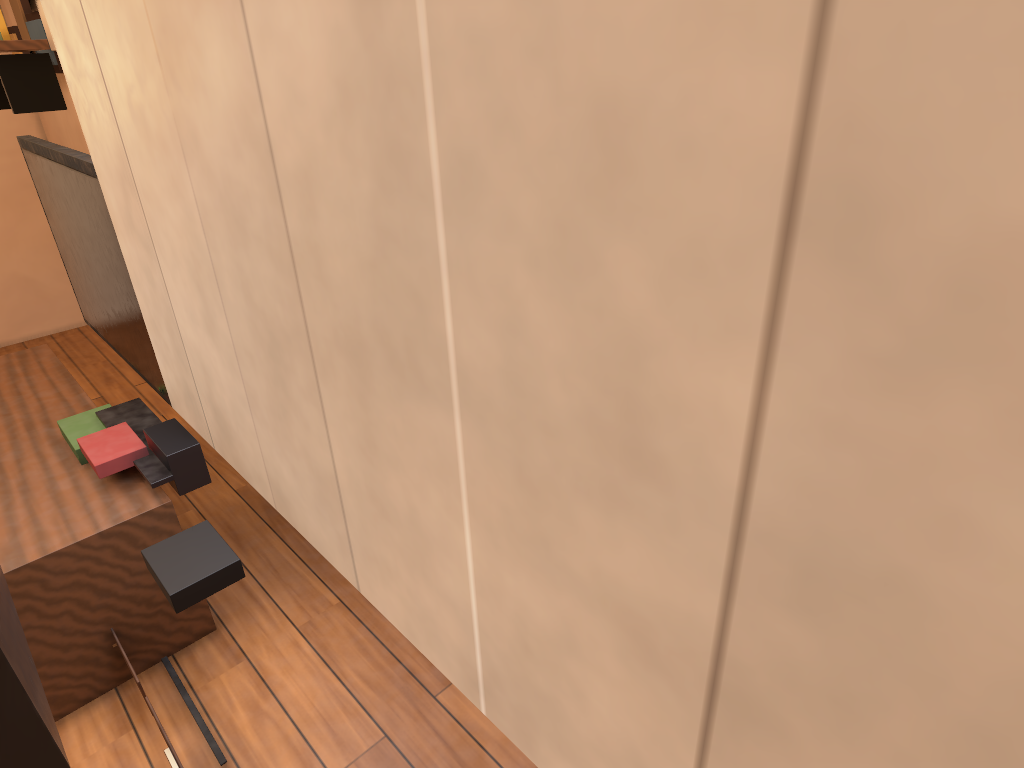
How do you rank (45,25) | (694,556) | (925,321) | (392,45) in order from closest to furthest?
1. (925,321)
2. (694,556)
3. (392,45)
4. (45,25)

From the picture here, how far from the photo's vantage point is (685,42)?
0.203 metres

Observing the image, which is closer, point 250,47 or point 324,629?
point 250,47

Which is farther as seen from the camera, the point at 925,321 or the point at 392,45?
the point at 392,45

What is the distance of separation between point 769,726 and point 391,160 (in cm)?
32.3

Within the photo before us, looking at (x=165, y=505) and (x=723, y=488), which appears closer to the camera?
(x=723, y=488)

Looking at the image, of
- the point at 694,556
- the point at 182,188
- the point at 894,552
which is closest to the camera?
the point at 894,552

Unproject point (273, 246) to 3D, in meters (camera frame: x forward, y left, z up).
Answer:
(0.489, 0.180, 0.104)

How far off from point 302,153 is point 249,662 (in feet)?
5.449

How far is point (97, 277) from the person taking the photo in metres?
1.750

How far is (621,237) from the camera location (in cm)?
24.7

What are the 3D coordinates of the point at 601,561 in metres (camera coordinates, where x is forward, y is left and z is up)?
(0.328, -0.045, -0.090)

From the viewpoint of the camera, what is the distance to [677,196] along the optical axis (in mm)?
224

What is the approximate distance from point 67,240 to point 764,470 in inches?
86.75

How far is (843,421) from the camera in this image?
8.20 inches

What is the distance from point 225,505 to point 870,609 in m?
2.392

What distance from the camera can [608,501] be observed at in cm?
30.7

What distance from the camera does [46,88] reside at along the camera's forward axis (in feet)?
7.349

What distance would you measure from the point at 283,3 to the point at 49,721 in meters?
0.593

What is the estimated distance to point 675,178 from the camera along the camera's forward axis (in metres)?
0.222

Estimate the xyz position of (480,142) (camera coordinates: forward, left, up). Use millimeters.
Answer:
(286, 14, 107)

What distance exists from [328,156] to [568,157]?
192 millimetres

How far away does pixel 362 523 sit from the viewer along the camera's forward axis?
21.88 inches
